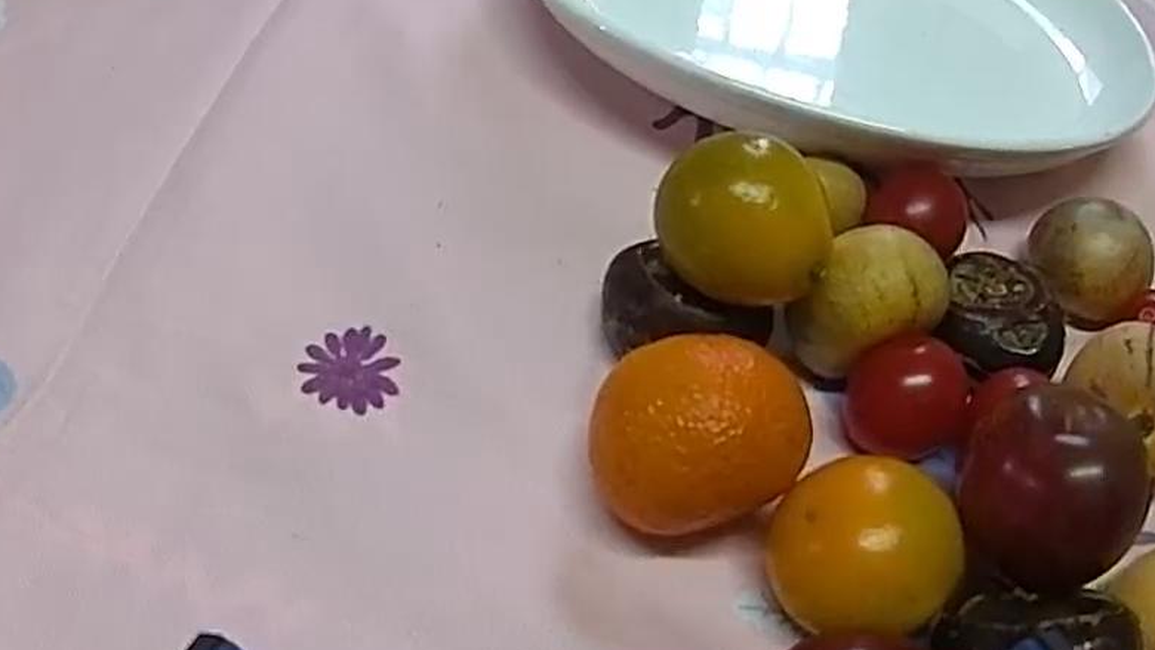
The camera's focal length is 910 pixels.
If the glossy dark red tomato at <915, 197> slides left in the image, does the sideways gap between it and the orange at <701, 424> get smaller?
yes
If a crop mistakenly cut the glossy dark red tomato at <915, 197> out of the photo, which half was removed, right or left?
right
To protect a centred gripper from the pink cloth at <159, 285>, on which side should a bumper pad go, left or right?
left
